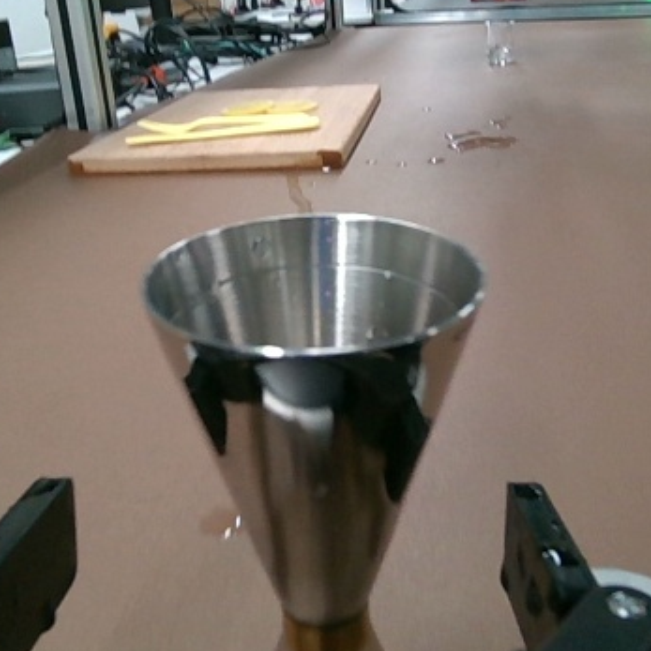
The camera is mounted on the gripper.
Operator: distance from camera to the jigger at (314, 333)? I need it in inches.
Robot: roughly 6.5 inches
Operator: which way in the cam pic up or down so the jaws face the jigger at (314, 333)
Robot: up
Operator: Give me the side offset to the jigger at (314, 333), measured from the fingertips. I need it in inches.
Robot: 0.2 inches to the right
